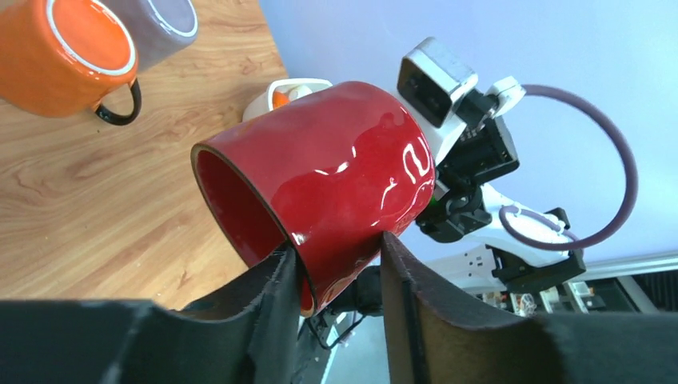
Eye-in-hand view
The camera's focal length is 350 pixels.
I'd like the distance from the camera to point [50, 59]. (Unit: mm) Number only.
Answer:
260
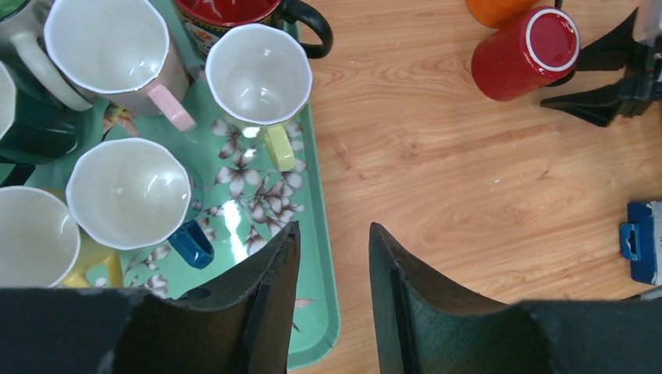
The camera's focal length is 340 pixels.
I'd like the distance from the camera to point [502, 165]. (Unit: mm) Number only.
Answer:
447
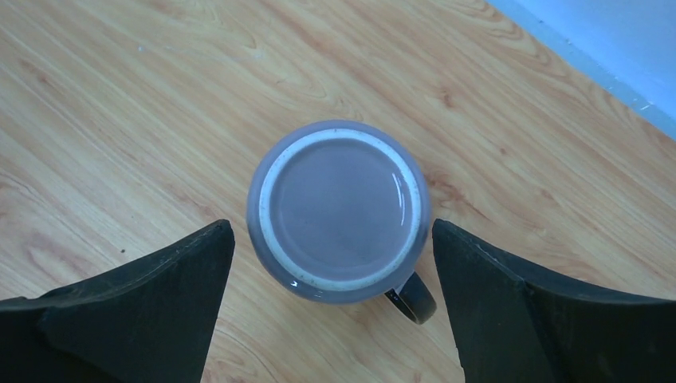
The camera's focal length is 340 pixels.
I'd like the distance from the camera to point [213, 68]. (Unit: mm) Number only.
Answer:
243
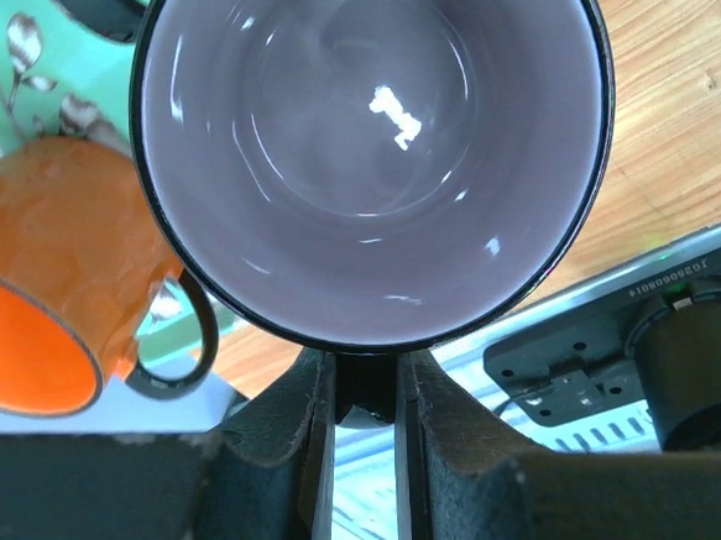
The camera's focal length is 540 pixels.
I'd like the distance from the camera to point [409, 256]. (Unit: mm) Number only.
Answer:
114
